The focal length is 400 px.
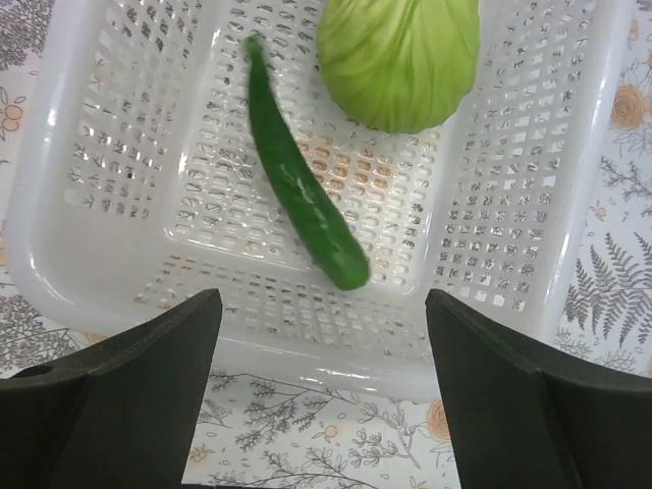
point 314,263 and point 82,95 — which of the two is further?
point 314,263

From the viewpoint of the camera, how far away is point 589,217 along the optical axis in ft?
1.114

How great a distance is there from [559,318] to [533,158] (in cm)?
9.2

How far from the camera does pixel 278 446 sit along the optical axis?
29.0 cm

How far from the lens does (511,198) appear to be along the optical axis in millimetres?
241

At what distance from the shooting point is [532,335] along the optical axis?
0.691ft

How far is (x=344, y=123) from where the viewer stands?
0.289 meters

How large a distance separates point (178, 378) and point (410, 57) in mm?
191

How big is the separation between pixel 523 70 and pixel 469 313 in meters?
0.209

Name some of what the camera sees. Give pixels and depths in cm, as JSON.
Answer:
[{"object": "white basket", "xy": [122, 153], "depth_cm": 20.9}, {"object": "green pod", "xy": [306, 204], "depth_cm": 25.6}, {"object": "pale green leafy vegetable", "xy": [399, 56], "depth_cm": 21.1}]

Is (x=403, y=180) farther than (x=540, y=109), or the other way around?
(x=403, y=180)

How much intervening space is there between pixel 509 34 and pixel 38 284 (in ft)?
1.024

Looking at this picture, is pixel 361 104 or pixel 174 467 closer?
pixel 174 467

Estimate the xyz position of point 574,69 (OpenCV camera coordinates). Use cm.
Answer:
(13.9, -10.0, 22.1)

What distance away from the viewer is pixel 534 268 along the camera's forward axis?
21.9 cm

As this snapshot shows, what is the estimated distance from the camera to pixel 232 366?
0.601 ft

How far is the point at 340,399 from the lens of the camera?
11.74 inches

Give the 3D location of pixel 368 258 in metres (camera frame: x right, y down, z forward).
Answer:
(0.031, 0.007, 0.297)
